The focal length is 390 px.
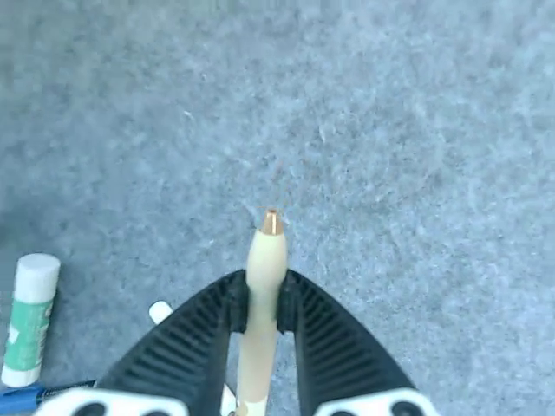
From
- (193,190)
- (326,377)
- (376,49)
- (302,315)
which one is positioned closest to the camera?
(326,377)

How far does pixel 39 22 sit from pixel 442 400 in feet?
1.005

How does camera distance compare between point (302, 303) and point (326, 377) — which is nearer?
point (326, 377)

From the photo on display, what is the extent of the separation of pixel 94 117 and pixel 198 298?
0.153 meters

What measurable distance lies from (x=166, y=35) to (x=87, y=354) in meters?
0.200

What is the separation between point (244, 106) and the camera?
0.205 meters

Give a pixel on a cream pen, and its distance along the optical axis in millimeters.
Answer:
(264, 261), 119 millimeters

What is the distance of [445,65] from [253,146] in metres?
0.102

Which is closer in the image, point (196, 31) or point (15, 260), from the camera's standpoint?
point (196, 31)

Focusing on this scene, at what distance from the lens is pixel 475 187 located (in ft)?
0.654

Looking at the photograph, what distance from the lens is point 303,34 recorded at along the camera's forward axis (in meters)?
0.193

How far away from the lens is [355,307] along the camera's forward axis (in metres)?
0.221

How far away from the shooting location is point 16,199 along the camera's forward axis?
233 mm

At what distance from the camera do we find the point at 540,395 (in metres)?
0.218

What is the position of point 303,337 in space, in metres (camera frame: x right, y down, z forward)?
(0.004, 0.032, 0.098)

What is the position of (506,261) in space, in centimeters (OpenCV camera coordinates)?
(11.5, 2.8, 20.5)

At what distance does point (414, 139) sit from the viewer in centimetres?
19.8

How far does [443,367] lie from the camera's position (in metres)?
0.222
